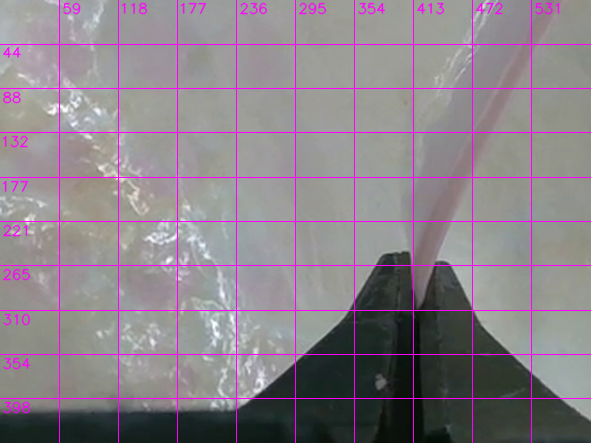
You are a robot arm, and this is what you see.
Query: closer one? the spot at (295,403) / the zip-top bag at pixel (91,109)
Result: spot at (295,403)
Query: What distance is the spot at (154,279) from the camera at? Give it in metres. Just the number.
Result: 0.291
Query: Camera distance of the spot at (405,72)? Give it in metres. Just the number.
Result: 0.306
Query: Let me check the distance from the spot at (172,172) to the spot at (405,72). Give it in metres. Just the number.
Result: 0.099
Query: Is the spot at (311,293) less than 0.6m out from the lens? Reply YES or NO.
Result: YES
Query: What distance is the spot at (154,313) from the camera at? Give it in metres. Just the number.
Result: 0.290
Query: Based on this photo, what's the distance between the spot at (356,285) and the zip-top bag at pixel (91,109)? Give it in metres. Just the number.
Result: 0.117
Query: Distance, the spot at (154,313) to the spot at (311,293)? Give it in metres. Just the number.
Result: 0.057
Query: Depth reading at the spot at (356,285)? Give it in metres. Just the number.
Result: 0.302
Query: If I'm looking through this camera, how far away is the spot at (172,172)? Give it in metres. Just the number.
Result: 0.295
